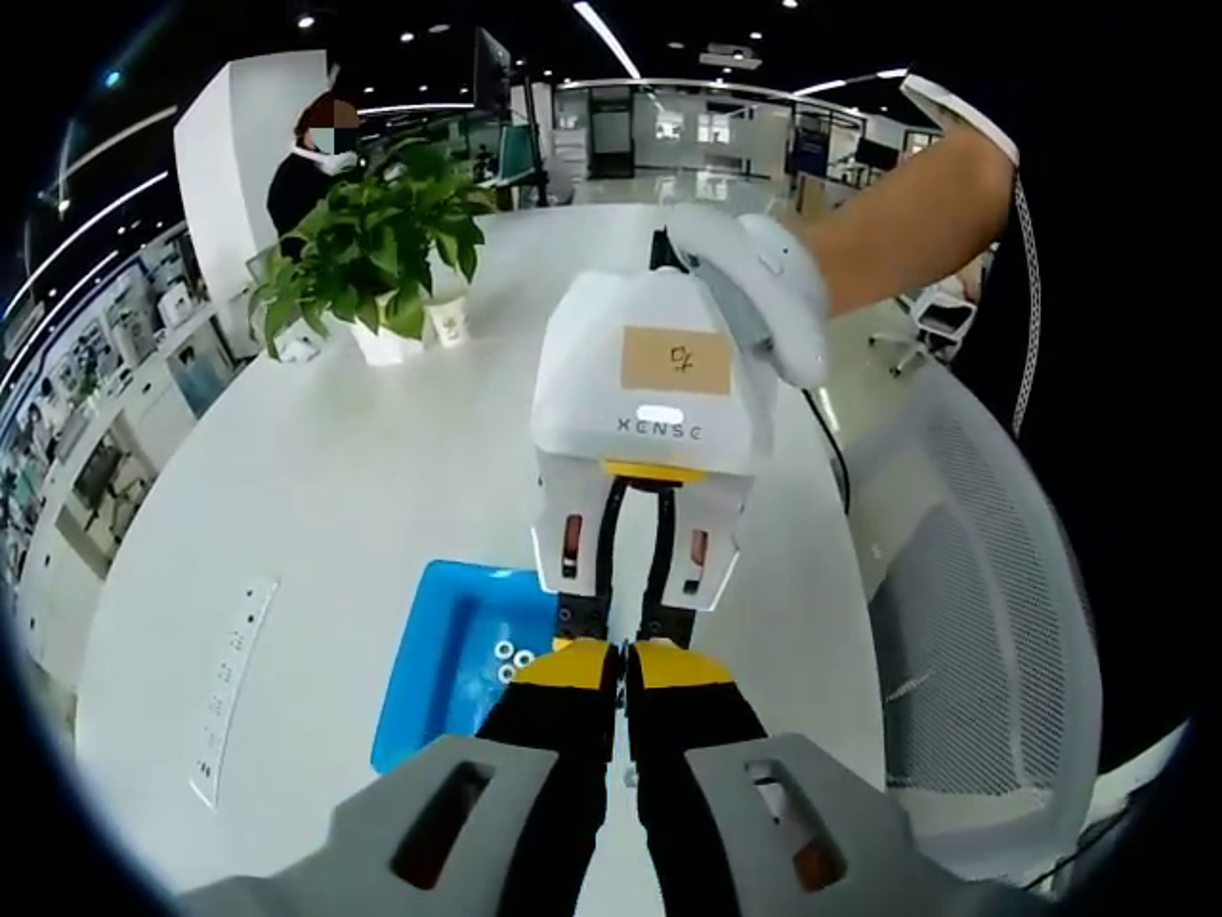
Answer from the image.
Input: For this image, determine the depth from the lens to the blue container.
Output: 0.296 m
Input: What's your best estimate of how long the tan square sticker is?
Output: 0.025 m
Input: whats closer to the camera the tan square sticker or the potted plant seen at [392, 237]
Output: the tan square sticker
